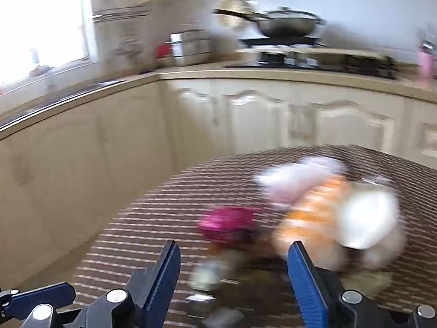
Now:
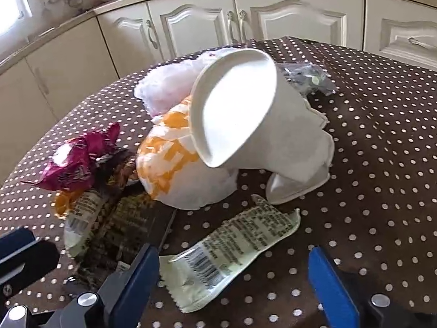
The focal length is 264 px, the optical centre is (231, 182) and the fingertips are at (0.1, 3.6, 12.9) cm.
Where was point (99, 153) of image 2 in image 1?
[245, 224]
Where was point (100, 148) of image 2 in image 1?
[247, 220]
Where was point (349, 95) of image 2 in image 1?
[405, 200]
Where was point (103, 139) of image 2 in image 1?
[249, 215]
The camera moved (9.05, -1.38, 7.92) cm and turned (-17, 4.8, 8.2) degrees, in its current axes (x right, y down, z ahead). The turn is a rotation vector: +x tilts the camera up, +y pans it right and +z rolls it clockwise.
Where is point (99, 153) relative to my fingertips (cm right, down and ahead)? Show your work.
Same point in image 1: (245, 224)
Lens distortion: too large to triangulate
Depth by eye ~ 16.9 cm
Right of the camera ~ -9.3 cm
Down from the camera ~ -2.0 cm
From the fingertips = (right, down, depth) - fingertips = (-9.3, -2.0, 16.9) - (0.1, 3.6, 12.9) = (-9.4, -5.6, 4.0) cm
If I closed now, would that point be between the fingertips? no
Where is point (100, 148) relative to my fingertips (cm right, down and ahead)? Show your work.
Same point in image 1: (247, 220)
Lens distortion: too large to triangulate
Depth by eye ~ 16.9 cm
Right of the camera ~ -9.2 cm
Down from the camera ~ -2.4 cm
From the fingertips = (right, down, depth) - fingertips = (-9.2, -2.4, 16.9) - (0.1, 3.6, 12.9) = (-9.3, -6.0, 4.0) cm
If I closed now, would that point be between the fingertips? no
